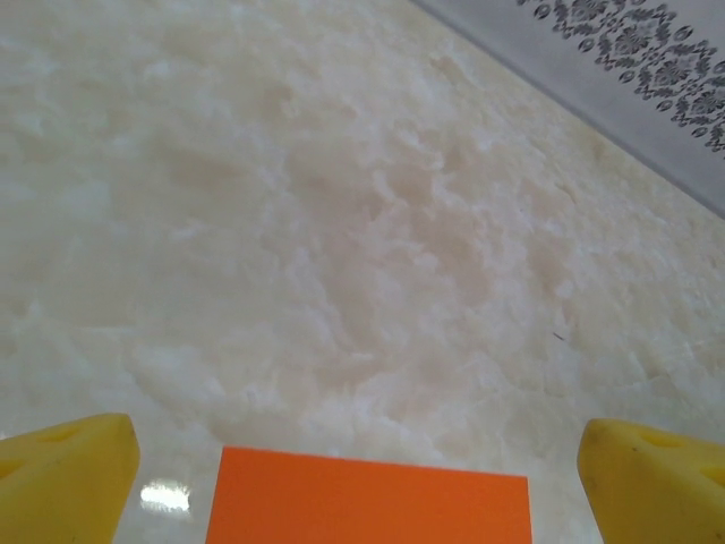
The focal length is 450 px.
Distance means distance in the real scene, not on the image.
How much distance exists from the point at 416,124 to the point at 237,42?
0.14m

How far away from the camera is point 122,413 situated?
19.3 centimetres

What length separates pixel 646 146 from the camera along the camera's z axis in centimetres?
51.1

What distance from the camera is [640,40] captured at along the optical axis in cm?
42.8

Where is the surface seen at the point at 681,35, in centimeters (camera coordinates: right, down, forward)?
(31.2, -22.9, 42.2)

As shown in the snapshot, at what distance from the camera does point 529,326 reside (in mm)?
321

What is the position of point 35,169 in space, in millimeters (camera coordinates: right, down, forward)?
(-153, -51, 211)

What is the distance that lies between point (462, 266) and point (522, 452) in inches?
4.97

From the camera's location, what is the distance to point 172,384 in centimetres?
20.6

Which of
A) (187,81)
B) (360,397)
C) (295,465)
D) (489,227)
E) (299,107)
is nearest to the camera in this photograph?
(295,465)

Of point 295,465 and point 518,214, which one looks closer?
point 295,465

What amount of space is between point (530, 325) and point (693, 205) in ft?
1.15

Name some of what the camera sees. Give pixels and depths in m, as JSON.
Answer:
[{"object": "sheet", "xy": [368, 504], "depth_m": 0.226}]

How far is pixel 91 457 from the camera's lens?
7.9 cm

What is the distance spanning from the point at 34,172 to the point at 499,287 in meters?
0.29

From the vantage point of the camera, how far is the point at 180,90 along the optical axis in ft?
0.86

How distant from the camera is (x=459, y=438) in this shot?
263 millimetres

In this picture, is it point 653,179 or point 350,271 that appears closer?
point 350,271
